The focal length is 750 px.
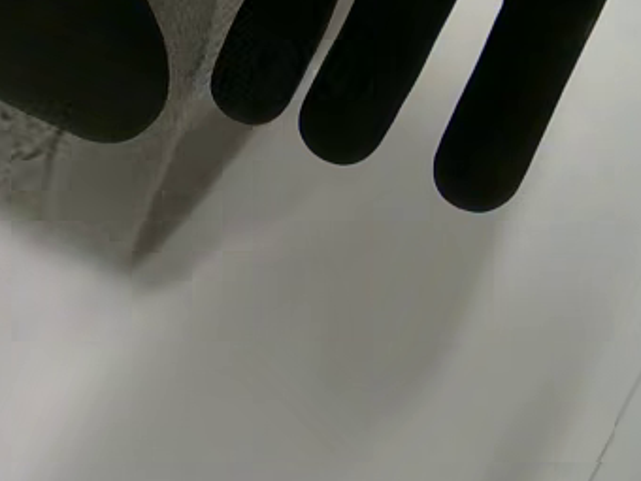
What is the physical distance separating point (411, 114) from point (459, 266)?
48mm

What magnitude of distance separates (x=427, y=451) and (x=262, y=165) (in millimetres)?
86

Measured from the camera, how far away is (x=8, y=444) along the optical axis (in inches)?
6.59

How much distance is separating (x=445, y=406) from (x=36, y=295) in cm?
10.8

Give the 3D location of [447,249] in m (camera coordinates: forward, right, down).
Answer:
(0.213, 0.035, 0.002)

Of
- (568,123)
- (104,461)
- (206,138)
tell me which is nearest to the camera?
(104,461)

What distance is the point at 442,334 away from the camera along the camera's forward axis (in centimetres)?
20.6

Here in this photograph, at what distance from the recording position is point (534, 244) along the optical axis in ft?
0.728

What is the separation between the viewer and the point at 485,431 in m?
0.203

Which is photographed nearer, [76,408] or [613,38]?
[76,408]

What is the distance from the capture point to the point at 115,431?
17.5cm

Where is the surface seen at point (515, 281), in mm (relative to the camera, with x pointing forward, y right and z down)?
(216, 54, 11)

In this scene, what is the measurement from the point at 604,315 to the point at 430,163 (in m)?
0.065

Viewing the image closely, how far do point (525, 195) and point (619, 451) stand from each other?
2.93 inches

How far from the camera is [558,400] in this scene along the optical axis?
211 mm

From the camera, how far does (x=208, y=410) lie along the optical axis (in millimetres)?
182

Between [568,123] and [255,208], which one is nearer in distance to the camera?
[255,208]

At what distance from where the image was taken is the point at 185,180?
0.194 m

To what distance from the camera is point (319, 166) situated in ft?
0.685

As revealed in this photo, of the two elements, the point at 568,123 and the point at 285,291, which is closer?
the point at 285,291

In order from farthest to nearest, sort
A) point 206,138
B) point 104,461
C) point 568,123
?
point 568,123 → point 206,138 → point 104,461

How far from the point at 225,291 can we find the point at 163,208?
0.088 ft

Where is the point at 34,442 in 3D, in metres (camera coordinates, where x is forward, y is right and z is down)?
(0.169, -0.066, 0.047)
